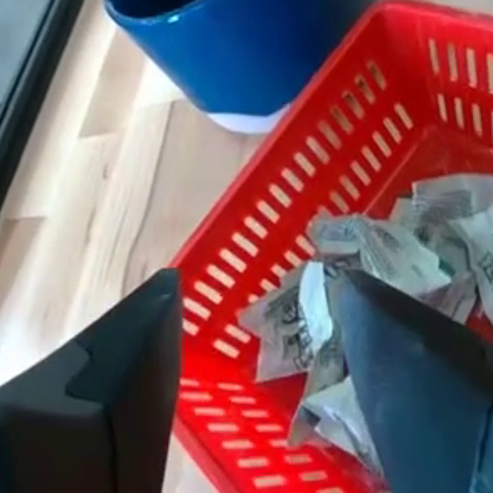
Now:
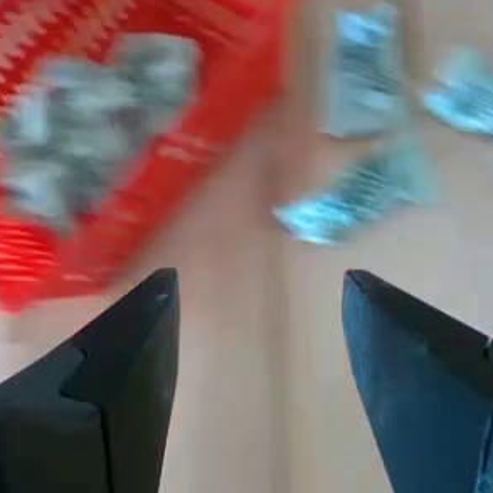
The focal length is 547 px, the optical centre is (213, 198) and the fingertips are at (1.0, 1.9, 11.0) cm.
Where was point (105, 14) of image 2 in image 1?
[381, 153]
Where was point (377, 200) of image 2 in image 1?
out of view
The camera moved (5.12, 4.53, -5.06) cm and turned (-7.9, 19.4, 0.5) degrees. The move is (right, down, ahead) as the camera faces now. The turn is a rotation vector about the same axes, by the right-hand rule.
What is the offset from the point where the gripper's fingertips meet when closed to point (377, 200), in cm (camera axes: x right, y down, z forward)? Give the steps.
Match in image 1: out of view, so can't triangulate
Estimated depth ≈ 20.1 cm
Right of the camera = (x − centre x) × depth ÷ focal length = (377 − 213) × 20.1 ÷ 547 = 6.0 cm
Down from the camera = (y − centre y) × depth ÷ focal length = (200 − 198) × 20.1 ÷ 547 = 0.1 cm
From the fingertips = (right, down, depth) − fingertips = (6.0, 0.1, 20.1) − (1.0, 1.9, 11.0) = (5.0, -1.8, 9.1) cm
Between the fingers? no
